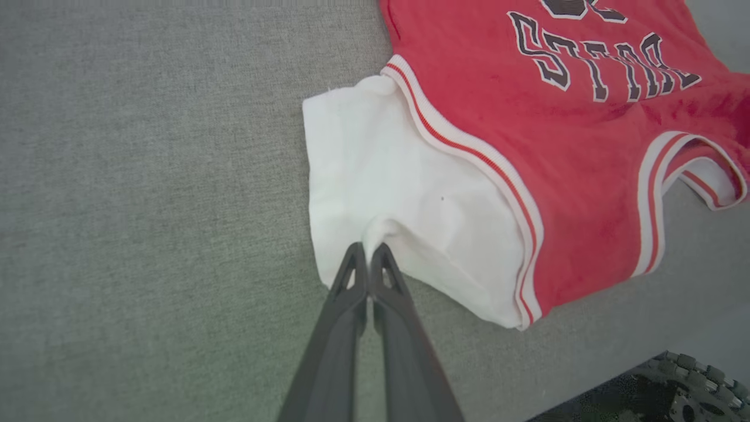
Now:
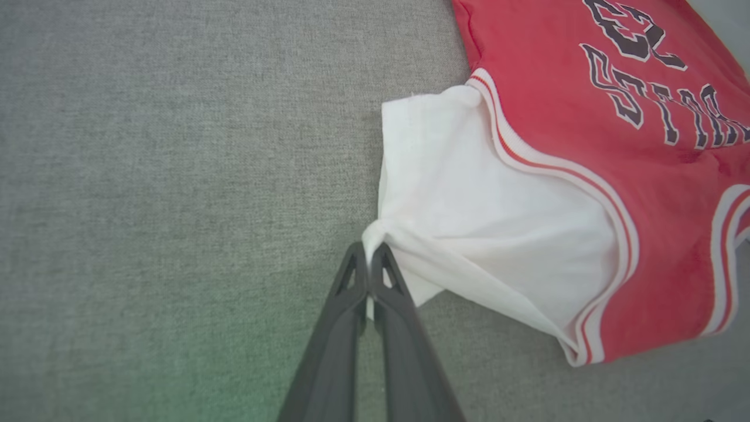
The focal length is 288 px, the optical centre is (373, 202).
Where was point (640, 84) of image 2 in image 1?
[571, 45]
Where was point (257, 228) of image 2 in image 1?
[204, 226]
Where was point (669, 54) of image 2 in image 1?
[608, 8]
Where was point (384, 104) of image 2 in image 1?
[305, 101]
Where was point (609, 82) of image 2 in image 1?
[539, 47]
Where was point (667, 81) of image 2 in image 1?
[604, 37]
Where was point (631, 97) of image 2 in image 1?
[558, 60]
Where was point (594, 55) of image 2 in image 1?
[521, 22]
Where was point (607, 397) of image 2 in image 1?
[537, 338]
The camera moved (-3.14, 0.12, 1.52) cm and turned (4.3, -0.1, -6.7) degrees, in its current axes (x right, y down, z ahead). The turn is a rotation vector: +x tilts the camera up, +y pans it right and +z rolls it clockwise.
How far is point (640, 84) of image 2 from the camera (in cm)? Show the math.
Same point in image 1: (571, 45)
Lens distortion: too large to triangulate
Depth by eye ≈ 18.4 cm
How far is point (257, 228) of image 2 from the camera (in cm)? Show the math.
Same point in image 1: (204, 226)
Lens distortion: small
Corrected for the turn = (204, 226) rotated by (-4.3, 0.1, 6.7) degrees = (201, 228)
Shift in x = 201 - 257 = -56 px
Pixels from centre = 201 - 373 = -172 px
Depth = (focal length · move right - pixels from centre · move ahead) / shift = (288 · (-3.14) - (-172) · 1.52) / (-56) = (-904.32 - (-261.44)) / (-56) = -642.88 / (-56) = 11.5 cm
